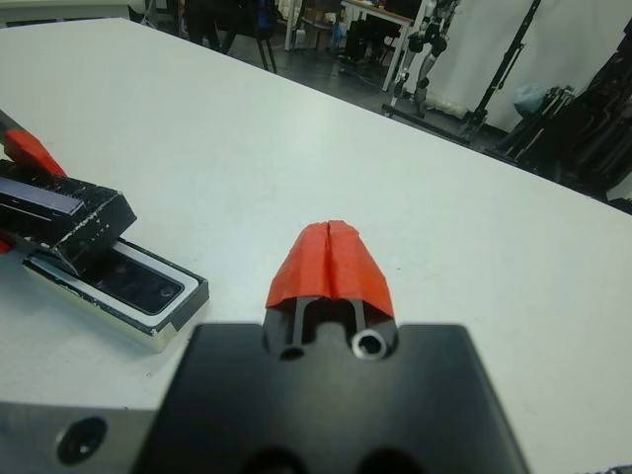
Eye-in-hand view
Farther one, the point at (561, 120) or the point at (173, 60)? My answer is the point at (561, 120).
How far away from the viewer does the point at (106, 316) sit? Around 18.0 cm.
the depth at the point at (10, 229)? About 17.0 cm.
